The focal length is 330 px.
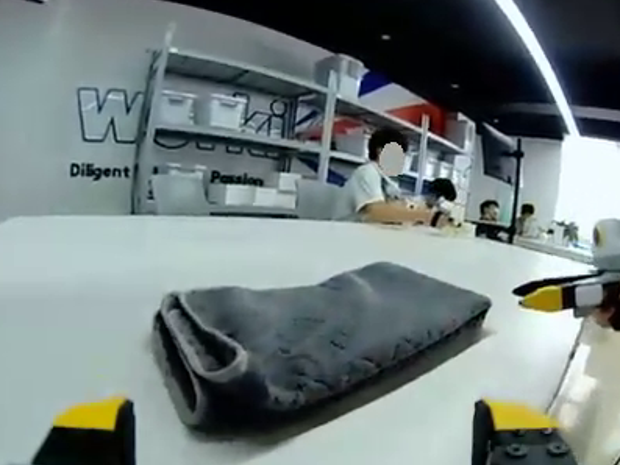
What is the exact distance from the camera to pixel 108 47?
6.566 ft

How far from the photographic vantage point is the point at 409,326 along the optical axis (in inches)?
11.25

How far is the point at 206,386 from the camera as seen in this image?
159 millimetres

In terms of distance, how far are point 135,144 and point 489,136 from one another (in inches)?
105.07

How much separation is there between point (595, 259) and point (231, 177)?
9.340 feet

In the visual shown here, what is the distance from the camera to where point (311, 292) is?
357mm

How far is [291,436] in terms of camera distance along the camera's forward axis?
0.18m

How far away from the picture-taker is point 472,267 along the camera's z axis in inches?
32.38

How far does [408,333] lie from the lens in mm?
272

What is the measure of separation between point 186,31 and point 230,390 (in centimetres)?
313.1

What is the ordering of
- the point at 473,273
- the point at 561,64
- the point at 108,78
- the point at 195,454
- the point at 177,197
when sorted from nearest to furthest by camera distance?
1. the point at 195,454
2. the point at 473,273
3. the point at 177,197
4. the point at 108,78
5. the point at 561,64

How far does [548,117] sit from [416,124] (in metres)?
2.50

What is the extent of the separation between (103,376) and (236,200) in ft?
7.93

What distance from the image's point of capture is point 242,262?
2.017 ft

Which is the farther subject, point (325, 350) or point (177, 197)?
point (177, 197)

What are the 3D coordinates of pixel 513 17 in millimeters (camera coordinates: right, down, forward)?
(1604, -1789, 1872)

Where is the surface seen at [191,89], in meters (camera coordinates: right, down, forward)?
(-1.042, -1.263, 2.577)

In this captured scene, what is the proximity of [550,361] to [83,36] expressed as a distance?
3.15 metres

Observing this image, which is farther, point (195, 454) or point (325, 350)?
point (325, 350)

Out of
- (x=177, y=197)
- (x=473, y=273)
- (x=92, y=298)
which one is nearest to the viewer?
(x=92, y=298)

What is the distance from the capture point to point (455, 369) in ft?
0.90

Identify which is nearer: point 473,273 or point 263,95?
point 473,273

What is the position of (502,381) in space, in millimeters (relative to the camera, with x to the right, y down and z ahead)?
(181, 138, 249)
